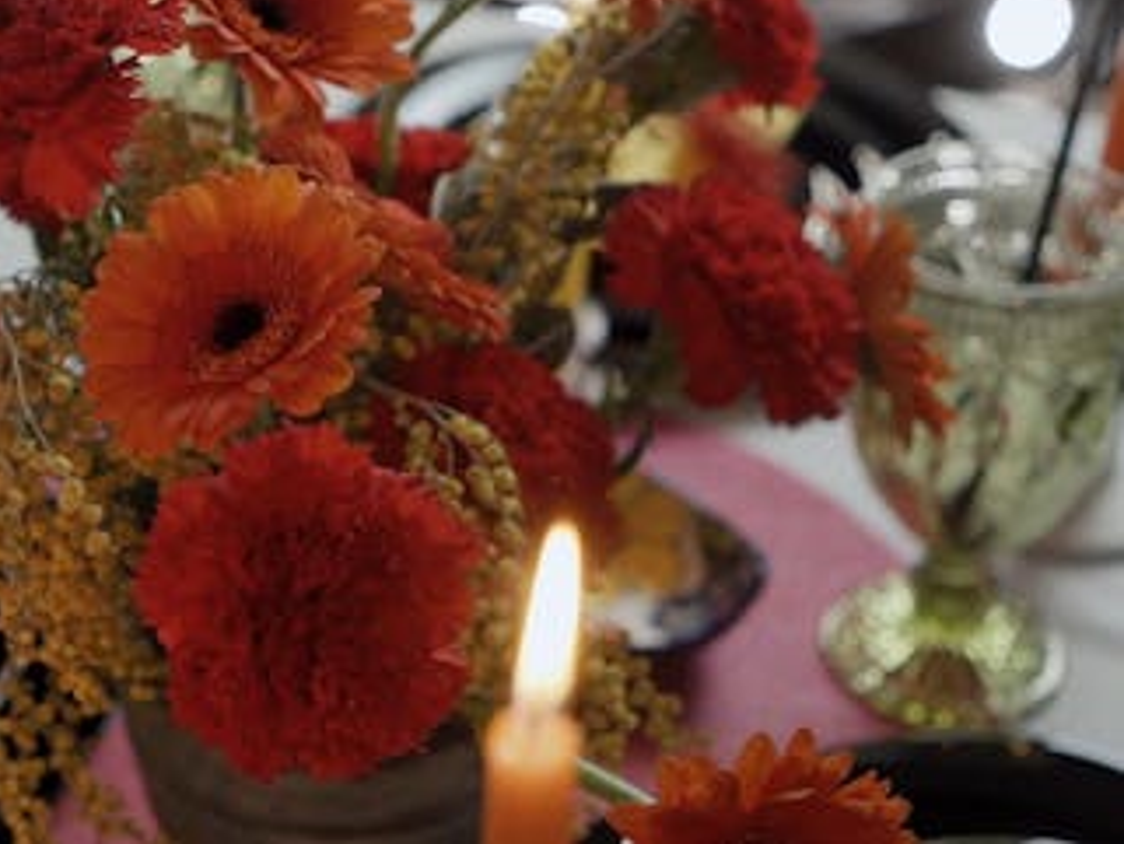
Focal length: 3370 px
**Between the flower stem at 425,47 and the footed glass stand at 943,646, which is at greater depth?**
The footed glass stand

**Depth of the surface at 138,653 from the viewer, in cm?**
77.9 cm

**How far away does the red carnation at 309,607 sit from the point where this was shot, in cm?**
70.7 cm

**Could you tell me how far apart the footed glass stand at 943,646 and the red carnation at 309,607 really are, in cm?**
33.4 cm

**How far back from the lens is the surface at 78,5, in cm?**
72.1 cm

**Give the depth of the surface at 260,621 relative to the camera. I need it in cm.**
70.7 cm

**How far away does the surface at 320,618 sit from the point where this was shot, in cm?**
70.6 cm

